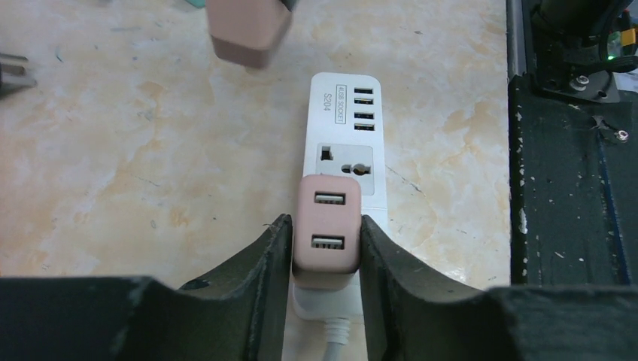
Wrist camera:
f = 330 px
From the viewpoint of this photo, the spot at pixel column 578, row 168 is 24.0 cm away.
The z-distance from the camera to the spot at pixel column 132, row 256 is 18.7 cm.
The distance between the camera and the spot at pixel column 238, row 224 comes out to 20.2 cm.
From where the picture was taken, the spot at pixel column 34, row 41 is about 26.1 cm away.
The spot at pixel column 573, row 139 is more remote from the camera than the spot at pixel column 113, row 222 by 5.8 cm.
